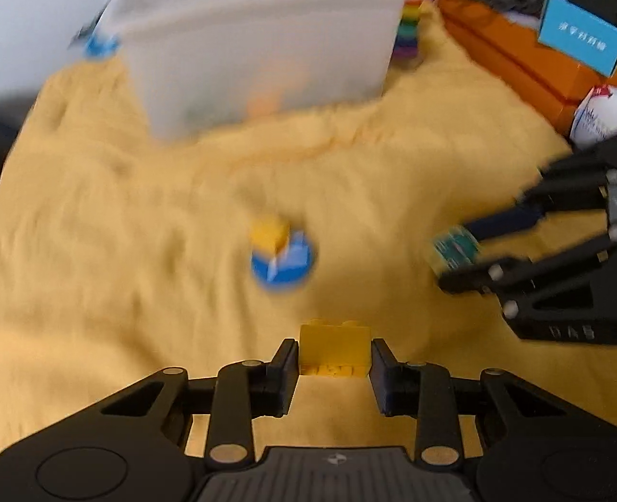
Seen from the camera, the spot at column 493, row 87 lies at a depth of 35 cm.
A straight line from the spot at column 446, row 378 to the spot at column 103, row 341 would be 18 cm long.
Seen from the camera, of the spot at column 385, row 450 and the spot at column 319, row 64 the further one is the spot at column 319, row 64.
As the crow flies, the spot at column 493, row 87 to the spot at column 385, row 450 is 43 cm.
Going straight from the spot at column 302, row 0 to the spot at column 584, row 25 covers 29 cm.
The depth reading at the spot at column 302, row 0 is 22 cm.
